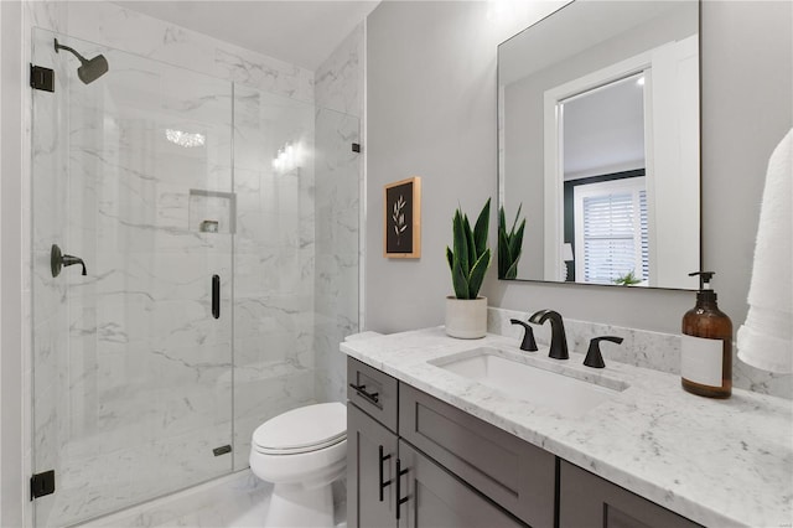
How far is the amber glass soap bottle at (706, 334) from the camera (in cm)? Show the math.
Endpoints: (706, 271), (706, 396)
True size ~ 25.5 cm
Size in pixels = 396 - 271 = 125 px
Focal length ~ 350 px
Distance = focal length * true size / size in pixels = 350 * 25.5 / 125 = 71.4 cm
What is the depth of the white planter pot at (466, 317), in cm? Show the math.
Endpoints: (466, 299), (466, 339)
True size ~ 13.8 cm
Size in pixels = 339 - 299 = 40 px
Distance = focal length * true size / size in pixels = 350 * 13.8 / 40 = 120.8 cm
